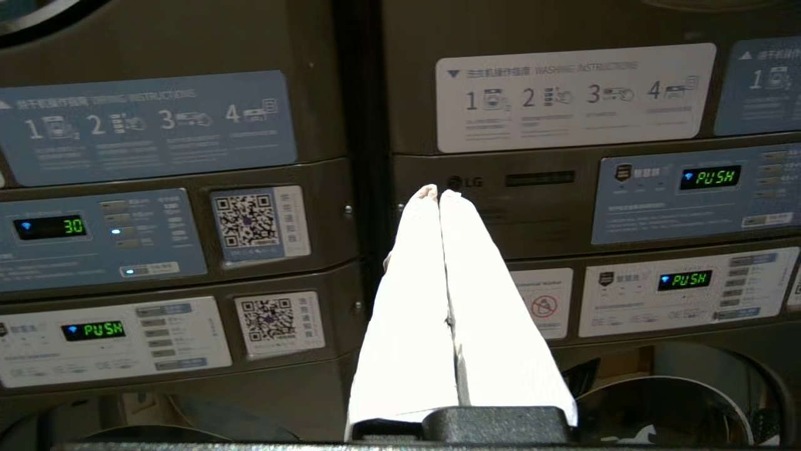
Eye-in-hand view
From this photo, how wide is the QR label seen at 279,317? The estimated width of the QR label seen at 279,317 is 3.9 inches.
For a two-finger grasp, how wide is the QR sticker seen at 246,212? The true width of the QR sticker seen at 246,212 is 2.5 inches.
